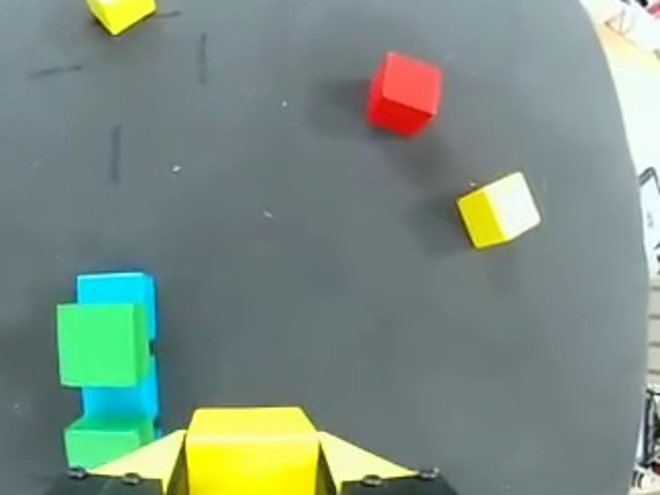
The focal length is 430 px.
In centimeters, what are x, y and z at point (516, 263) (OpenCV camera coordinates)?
(11.5, 0.8, 24.6)

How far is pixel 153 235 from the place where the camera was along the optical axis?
0.653 feet

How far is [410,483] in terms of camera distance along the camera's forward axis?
74mm

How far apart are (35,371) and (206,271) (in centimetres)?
10.6

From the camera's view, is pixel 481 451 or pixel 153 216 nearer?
pixel 153 216

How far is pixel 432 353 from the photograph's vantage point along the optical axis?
22.5 centimetres

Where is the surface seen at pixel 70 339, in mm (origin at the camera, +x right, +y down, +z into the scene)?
(-92, 32, 130)

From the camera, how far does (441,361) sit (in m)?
0.225

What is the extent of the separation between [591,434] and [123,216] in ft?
1.107

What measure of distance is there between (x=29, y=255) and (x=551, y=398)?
32.1cm

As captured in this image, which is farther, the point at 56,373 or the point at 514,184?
the point at 514,184

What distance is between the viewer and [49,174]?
19.0cm

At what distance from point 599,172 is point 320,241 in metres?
0.231

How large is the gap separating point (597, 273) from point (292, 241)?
22.0cm

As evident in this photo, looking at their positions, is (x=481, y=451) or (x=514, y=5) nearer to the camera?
(x=481, y=451)

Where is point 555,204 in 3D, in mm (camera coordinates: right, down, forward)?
(154, -30, 261)

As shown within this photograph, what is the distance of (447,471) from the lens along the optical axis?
8.58 inches

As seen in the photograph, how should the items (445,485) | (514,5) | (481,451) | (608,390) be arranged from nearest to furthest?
(445,485)
(481,451)
(608,390)
(514,5)

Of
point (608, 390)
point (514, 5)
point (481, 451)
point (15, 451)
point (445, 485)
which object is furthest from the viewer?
point (514, 5)

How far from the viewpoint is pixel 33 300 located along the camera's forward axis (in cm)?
17.9

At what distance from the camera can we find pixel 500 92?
0.867 feet

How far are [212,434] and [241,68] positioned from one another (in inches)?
7.82

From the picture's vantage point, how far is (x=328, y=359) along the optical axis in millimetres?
211
